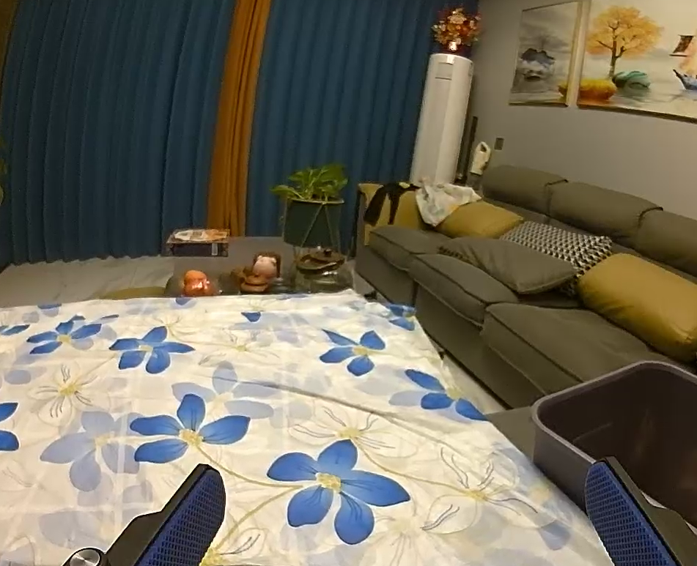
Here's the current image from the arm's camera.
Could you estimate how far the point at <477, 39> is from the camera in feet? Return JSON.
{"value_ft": 10.6}

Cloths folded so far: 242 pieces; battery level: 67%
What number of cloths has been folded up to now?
242 pieces

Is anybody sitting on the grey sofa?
No, nobody is

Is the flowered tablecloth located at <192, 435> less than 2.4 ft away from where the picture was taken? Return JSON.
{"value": true}

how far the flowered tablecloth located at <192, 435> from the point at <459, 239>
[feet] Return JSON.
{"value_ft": 6.7}

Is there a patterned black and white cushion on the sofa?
Yes, there is

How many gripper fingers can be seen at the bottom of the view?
Two

